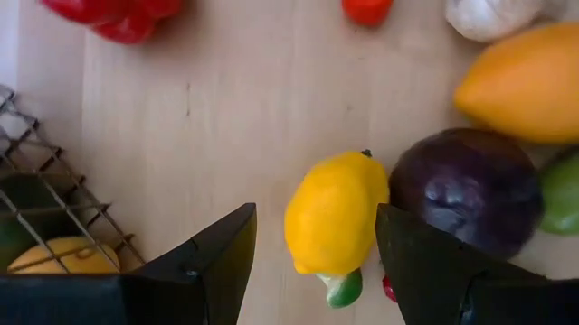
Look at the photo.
Tell me the distance between the camera and the point at (511, 96).
=> about 12.8 centimetres
Tell me the distance between the camera and the point at (92, 148).
=> about 19.5 centimetres
Tell me the distance between the camera and the point at (388, 34).
=> about 17.6 centimetres
Tell me the distance between the camera and the point at (279, 16).
=> about 18.2 centimetres
Tell me the distance between the camera and the point at (278, 45).
=> about 18.2 centimetres
Tell me the distance between the camera and the point at (48, 222).
=> about 17.4 centimetres
